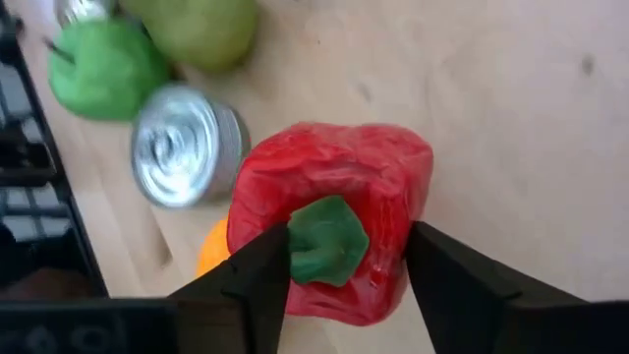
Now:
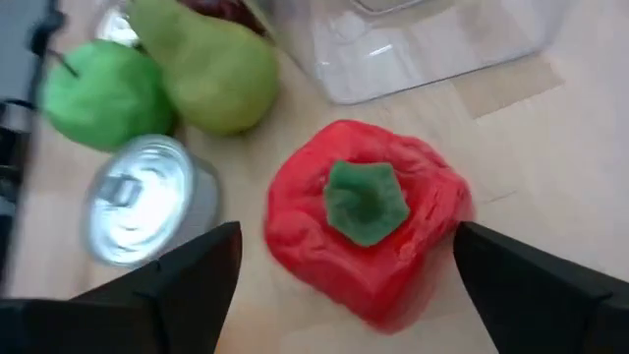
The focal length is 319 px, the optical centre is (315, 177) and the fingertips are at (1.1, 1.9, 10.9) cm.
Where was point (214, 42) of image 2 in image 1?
out of view
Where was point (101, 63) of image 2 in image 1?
[88, 41]
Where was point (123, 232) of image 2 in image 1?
[171, 179]
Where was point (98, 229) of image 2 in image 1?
[150, 185]
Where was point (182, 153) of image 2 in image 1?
[196, 96]
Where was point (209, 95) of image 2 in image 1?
[200, 32]
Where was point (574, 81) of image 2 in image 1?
out of view
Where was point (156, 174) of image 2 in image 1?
[181, 122]
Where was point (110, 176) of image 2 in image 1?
[143, 138]
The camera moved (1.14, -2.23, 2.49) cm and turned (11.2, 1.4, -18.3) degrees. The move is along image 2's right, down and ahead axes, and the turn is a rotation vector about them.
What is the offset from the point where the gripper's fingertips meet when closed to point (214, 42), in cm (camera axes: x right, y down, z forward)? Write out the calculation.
In image 1: out of view, so can't triangulate
Estimated depth ~ 18.5 cm
Right of the camera = (x - centre x) * depth / focal length = (214 - 315) * 18.5 / 319 = -5.9 cm
Down from the camera = (y - centre y) * depth / focal length = (42 - 177) * 18.5 / 319 = -7.8 cm
Offset = (right, down, depth) - fingertips = (-5.9, -7.8, 18.5) - (1.1, 1.9, 10.9) = (-7.0, -9.7, 7.6) cm
Is that point where the fingertips would close? no
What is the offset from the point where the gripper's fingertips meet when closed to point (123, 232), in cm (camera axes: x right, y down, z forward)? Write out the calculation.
In image 1: (171, 179)
Lens distortion: small
With the camera's turn undone = (171, 179) rotated by (-11.2, -1.4, 18.3) degrees = (158, 194)
Disparity in y = 194 - 232 = -38 px
Pixels from centre = 194 - 177 = 17 px
Depth = (focal length * move down - pixels from centre * move ahead) / disparity = (319 * (-2.23) - 17 * 2.49) / (-38) = (-711.37 - 42.33) / (-38) = -753.7 / (-38) = 19.8 cm
Right of the camera ~ -12.1 cm
Down from the camera ~ 3.4 cm
Offset = (right, down, depth) - fingertips = (-12.1, 3.4, 19.8) - (1.1, 1.9, 10.9) = (-13.2, 1.5, 8.9) cm
Is that point where the fingertips would close? no
